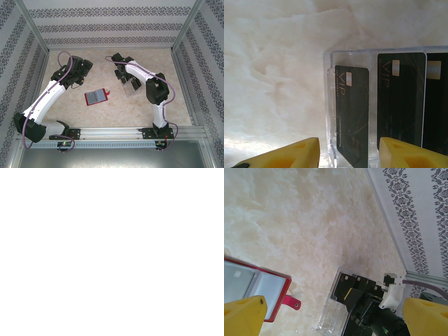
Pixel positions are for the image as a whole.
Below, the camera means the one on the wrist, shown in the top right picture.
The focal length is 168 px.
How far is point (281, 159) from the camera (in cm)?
7.2
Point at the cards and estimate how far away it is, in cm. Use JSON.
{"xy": [353, 119], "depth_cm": 13.6}
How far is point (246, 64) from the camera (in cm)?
14.8
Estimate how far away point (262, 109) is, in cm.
15.6
